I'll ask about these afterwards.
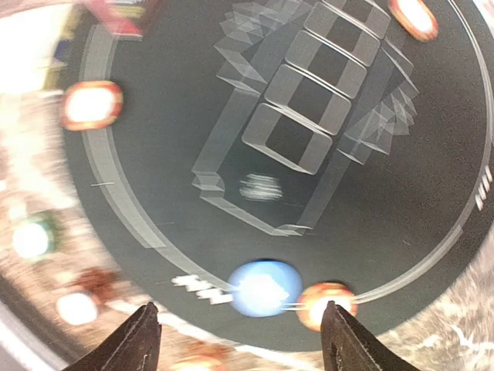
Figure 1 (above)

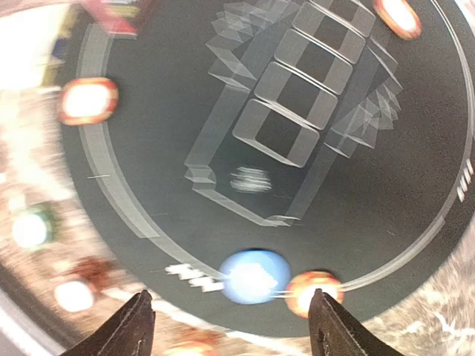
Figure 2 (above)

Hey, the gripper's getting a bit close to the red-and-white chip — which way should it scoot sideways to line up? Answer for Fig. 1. left
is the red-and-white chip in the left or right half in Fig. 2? left
